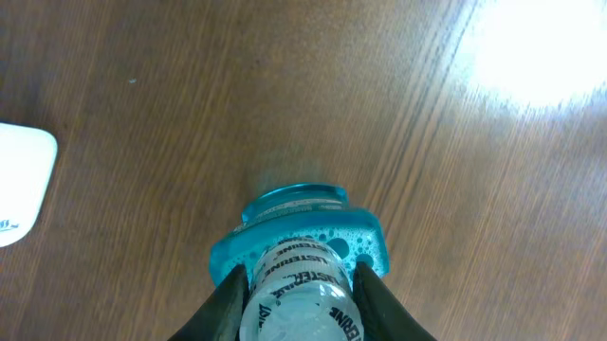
Measured in 3D, the distance from the point at (411, 282) to the point at (51, 239) is 294 millimeters.
Straight-line distance, the point at (479, 164) to the point at (114, 203): 299 millimeters.
The point at (371, 250) lies at roughly 121 millimeters from the camera.
From the viewpoint of this photo, the point at (114, 203) is 242 millimeters away.
